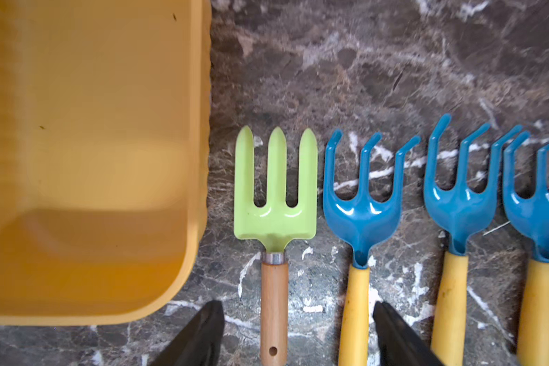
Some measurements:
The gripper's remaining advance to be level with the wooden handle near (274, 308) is 0.059 m.
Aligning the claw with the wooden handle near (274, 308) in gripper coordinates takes 0.019 m left and 0.078 m down.
